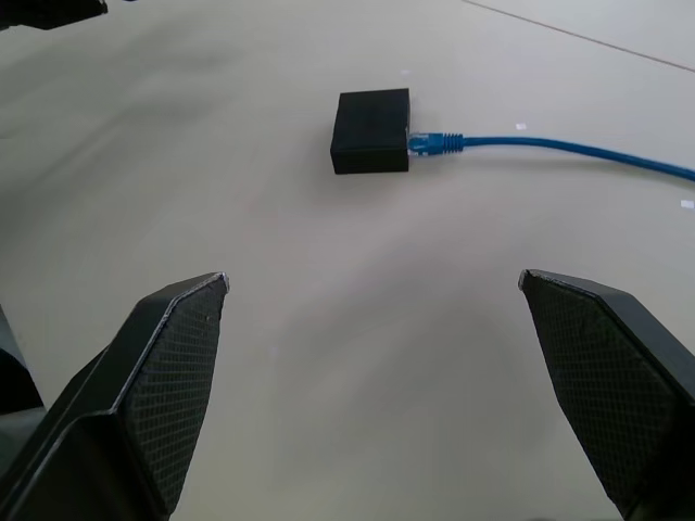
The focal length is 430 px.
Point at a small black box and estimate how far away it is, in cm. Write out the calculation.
Position in the image: (373, 119)
Edge pixels: (333, 131), (407, 131)
Apparent size = 407 - 333 = 74 px
Real size ~ 4.0 cm
Depth = focal length * real size / apparent size = 430 * 4.0 / 74 = 23.2 cm
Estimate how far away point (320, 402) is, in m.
0.145
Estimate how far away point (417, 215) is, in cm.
20.0
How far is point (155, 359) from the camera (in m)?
0.065
